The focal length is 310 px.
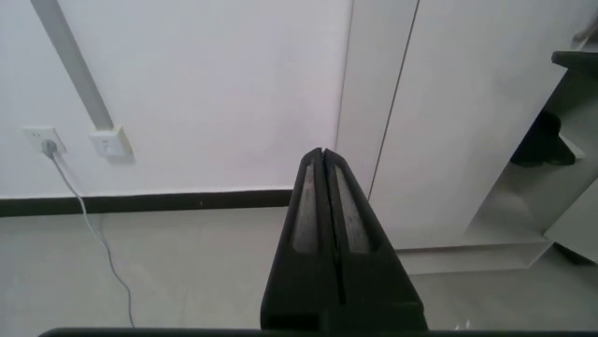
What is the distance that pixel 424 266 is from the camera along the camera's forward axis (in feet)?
2.60

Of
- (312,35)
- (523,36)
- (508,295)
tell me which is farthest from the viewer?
(508,295)

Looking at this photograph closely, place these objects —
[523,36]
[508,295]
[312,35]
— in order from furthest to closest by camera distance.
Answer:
[508,295] > [312,35] > [523,36]

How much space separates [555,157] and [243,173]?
0.70 metres

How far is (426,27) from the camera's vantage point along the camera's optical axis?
1.162 ft

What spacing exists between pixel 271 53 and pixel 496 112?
424 mm

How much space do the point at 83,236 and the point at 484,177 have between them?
3.181ft

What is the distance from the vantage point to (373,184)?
20.68 inches

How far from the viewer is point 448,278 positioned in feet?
2.59

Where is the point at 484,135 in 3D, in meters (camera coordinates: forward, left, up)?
(0.477, -0.300, 0.058)

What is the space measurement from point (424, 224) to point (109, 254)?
77.4cm

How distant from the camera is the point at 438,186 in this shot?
54.8 cm

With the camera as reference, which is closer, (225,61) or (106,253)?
(225,61)

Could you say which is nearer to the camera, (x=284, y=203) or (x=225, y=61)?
(x=225, y=61)

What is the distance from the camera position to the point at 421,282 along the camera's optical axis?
2.539 feet

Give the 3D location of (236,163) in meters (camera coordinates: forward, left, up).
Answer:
(0.801, 0.155, 0.022)

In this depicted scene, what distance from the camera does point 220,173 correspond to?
0.82 m

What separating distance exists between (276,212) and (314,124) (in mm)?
296

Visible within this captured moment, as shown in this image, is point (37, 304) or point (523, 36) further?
point (37, 304)

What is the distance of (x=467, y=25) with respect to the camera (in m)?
0.36

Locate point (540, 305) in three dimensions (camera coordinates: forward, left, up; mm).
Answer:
(753, -620, -338)

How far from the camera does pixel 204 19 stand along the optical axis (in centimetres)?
57.5

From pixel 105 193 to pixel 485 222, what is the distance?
100.2 centimetres
